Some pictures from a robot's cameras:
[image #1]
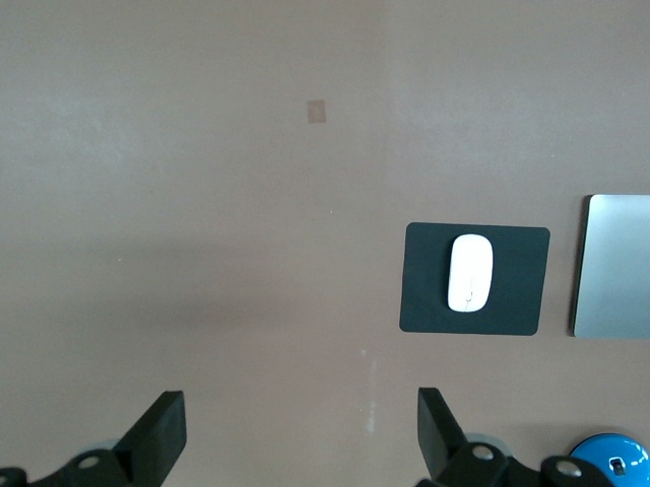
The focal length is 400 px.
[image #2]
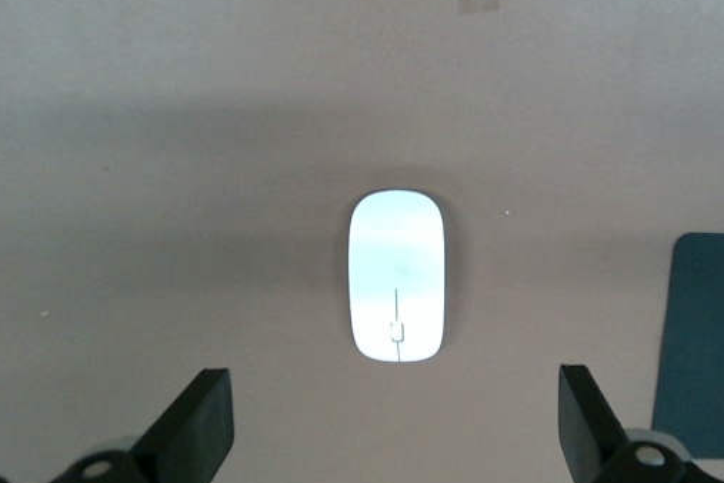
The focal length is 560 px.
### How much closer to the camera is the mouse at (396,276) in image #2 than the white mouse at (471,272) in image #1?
0.21 metres

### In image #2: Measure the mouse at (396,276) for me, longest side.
~0.11 metres

